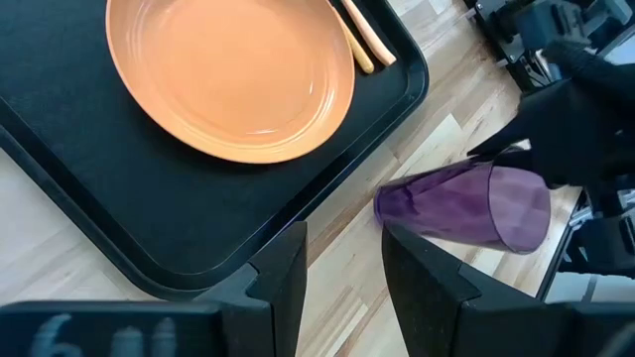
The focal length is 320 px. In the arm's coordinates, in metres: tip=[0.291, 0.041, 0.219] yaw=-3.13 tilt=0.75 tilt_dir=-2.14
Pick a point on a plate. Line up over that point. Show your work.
Plate: at (236, 69)
Where the gripper would land: (222, 255)
Gap right in the picture ≈ -0.002 m
Gap up in the picture ≈ 0.194 m
Picture right, in the arm's axes = (cos(yaw), sin(yaw)) = (cos(-3.13), sin(-3.13)) = (-1.000, -0.012)
Picture up, in the arm's axes = (-sin(yaw), cos(yaw)) = (0.012, -1.000)
Move = gap right × picture right + gap up × picture up = -0.002 × (-1.000, -0.012) + 0.194 × (0.012, -1.000) = (0.004, -0.194) m
New position = tip + move = (0.291, 0.041) + (0.004, -0.194) = (0.295, -0.153) m
Length of the move = √(0.004² + (-0.194)²) = 0.194 m
Lined up before moving (within 0.02 m)? 0.194 ≥ 0.02, so no
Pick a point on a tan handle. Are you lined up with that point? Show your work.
Tan handle: at (380, 50)
Where the gripper would land: (222, 255)
Gap right in the picture ≈ 0.185 m
Gap up in the picture ≈ 0.274 m
Picture right, in the arm's axes = (cos(yaw), sin(yaw)) = (cos(-3.13), sin(-3.13)) = (-1.000, -0.012)
Picture up, in the arm's axes = (-sin(yaw), cos(yaw)) = (0.012, -1.000)
Move = gap right × picture right + gap up × picture up = 0.185 × (-1.000, -0.012) + 0.274 × (0.012, -1.000) = (-0.182, -0.276) m
New position = tip + move = (0.291, 0.041) + (-0.182, -0.276) = (0.109, -0.235) m
Length of the move = √((-0.182)² + (-0.276)²) = 0.331 m
Lined up (within 0.02 m)? 0.331 ≥ 0.02, so no
